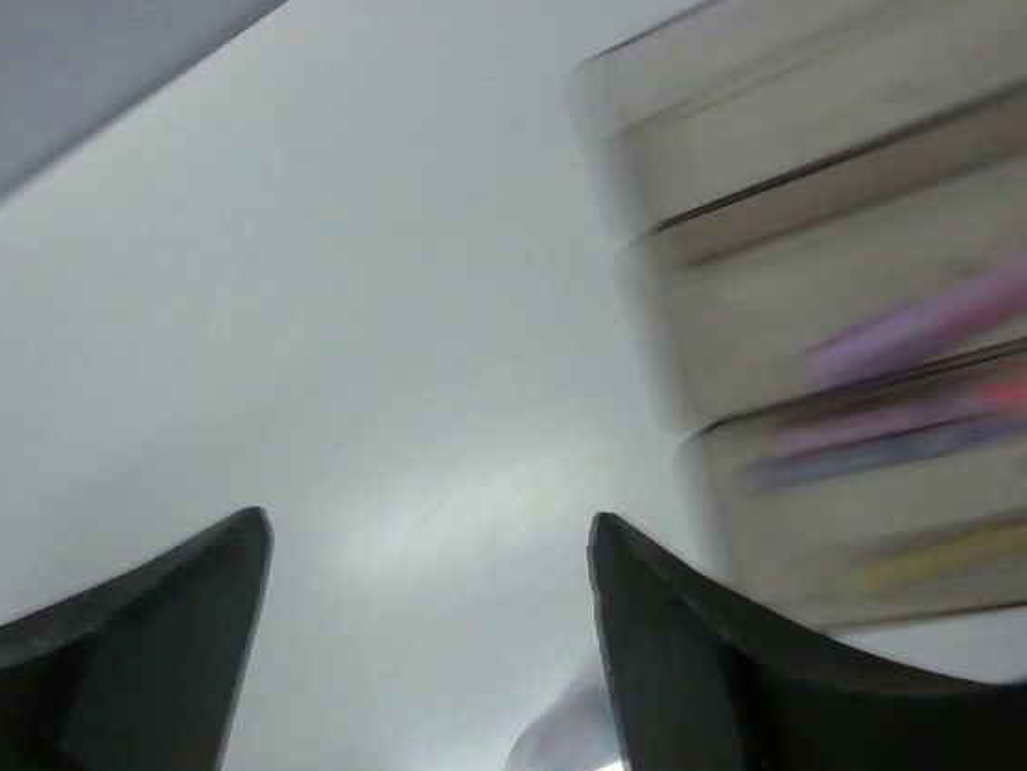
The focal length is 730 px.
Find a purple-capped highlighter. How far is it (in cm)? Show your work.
Location: (913, 332)
Opposite edges: (913, 305), (933, 355)
Apparent size = sqrt((933 - 913)**2 + (355 - 305)**2) = 54 px
Physical size ~ 2.0 cm
Distance = focal length * physical size / apparent size = 730 * 2.0 / 54 = 27.0 cm
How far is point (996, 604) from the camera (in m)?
0.262
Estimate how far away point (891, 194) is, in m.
0.279
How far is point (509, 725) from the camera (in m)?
0.346
